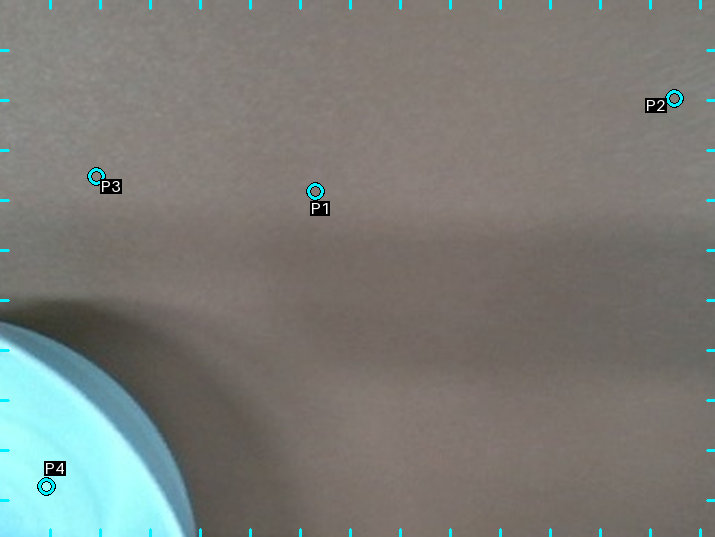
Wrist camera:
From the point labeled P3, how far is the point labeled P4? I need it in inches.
2.5 in.

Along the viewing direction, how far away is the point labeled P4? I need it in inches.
6.6 in.

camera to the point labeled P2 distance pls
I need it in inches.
6.6 in.

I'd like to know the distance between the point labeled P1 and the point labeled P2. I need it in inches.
2.9 in.

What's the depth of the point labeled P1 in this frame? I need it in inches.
6.7 in.

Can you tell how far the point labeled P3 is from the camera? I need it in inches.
6.7 in.

